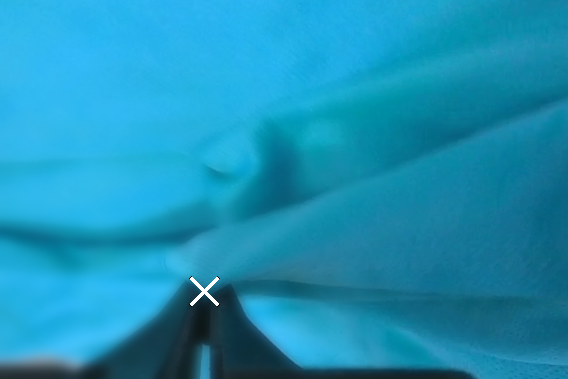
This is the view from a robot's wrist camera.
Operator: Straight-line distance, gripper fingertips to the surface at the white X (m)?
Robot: 0.023 m
